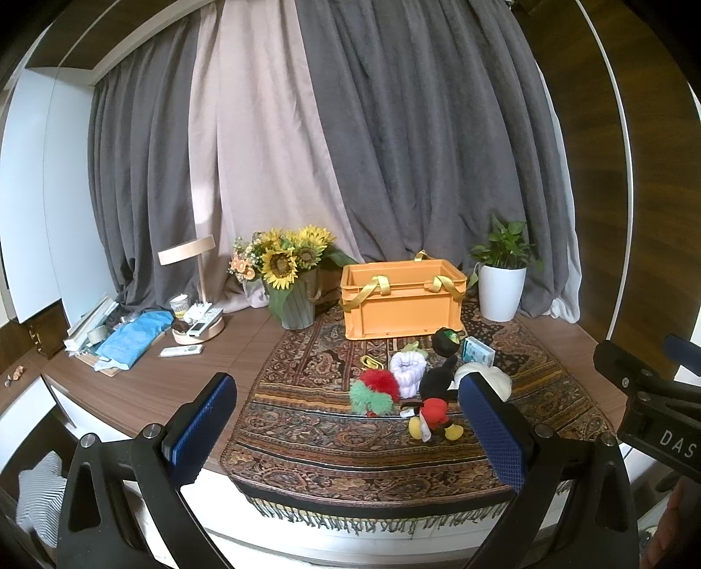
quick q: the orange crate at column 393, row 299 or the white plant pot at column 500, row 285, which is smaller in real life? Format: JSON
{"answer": "white plant pot"}
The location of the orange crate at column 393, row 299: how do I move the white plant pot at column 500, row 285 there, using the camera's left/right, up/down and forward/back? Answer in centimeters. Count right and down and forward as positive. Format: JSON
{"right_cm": -29, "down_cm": 3, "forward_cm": -1}
